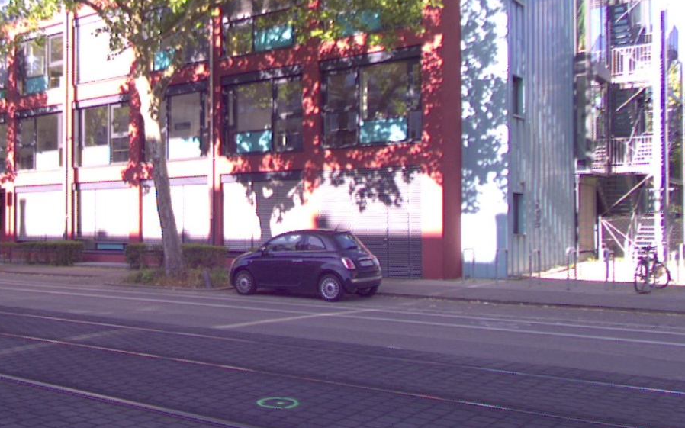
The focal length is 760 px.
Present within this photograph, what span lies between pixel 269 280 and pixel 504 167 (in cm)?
811

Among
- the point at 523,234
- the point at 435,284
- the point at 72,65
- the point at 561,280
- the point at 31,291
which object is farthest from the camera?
the point at 72,65

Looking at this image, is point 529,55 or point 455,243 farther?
point 529,55

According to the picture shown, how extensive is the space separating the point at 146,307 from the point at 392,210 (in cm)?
944

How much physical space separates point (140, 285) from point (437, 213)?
8129 mm

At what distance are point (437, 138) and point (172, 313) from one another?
10467 mm

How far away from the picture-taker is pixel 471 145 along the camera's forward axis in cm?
2242

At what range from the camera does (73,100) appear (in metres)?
28.5

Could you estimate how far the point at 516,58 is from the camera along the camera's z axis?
22.8m

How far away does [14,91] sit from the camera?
30534 mm

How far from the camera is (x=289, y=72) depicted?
23.8 meters

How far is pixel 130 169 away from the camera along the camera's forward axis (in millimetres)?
26931

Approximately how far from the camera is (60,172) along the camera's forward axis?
2878 centimetres

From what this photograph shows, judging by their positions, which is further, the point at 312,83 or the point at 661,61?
the point at 661,61

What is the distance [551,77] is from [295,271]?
510 inches

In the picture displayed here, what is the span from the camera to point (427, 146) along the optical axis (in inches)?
846

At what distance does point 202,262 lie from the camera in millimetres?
22980

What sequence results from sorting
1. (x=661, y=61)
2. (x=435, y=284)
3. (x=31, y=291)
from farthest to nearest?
(x=661, y=61)
(x=435, y=284)
(x=31, y=291)

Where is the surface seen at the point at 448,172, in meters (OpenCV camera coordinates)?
(2.75, -1.08, 21.68)

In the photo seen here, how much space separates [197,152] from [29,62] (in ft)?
34.6

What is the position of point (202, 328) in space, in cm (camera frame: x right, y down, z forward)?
(-196, 158, 1064)

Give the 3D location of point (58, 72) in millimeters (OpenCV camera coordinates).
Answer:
(-12456, -6128, 31985)

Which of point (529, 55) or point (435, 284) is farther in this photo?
point (529, 55)
